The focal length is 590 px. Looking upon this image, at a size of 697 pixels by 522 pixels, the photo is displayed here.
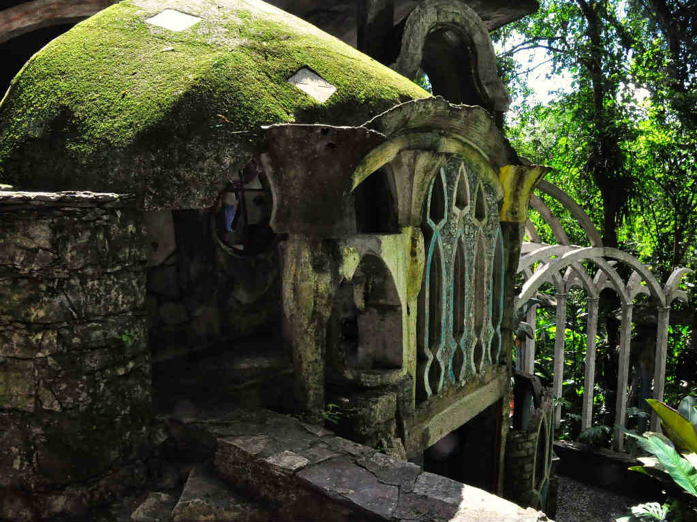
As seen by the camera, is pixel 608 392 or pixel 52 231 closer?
pixel 52 231

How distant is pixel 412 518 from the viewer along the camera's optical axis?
2570mm

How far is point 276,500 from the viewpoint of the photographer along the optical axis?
2.91 m

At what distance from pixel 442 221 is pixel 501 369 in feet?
6.70

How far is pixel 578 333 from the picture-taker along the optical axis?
13.3m

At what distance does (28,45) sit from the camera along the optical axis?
6162 mm

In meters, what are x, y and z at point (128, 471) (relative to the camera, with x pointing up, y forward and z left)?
(-1.11, 3.12, 1.16)

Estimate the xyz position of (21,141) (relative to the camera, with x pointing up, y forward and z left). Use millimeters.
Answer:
(718, 3552, 1957)

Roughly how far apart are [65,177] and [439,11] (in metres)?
4.45

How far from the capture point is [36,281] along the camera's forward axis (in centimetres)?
278

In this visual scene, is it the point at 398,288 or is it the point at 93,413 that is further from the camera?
the point at 398,288

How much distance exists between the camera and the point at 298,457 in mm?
3008

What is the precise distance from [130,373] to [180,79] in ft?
5.57

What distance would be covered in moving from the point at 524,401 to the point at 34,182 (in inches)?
215

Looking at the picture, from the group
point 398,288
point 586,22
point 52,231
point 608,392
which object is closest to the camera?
point 52,231

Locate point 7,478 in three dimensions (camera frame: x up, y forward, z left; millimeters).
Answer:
(-1068, 2907, 1669)

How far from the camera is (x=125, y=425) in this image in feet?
10.2

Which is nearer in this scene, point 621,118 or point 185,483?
point 185,483

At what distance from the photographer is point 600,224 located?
12817 millimetres

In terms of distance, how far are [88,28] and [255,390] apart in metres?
2.71

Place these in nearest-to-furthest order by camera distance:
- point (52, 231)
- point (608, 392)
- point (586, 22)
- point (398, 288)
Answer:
point (52, 231)
point (398, 288)
point (608, 392)
point (586, 22)

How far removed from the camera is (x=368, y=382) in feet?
14.1

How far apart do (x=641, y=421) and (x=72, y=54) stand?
997cm
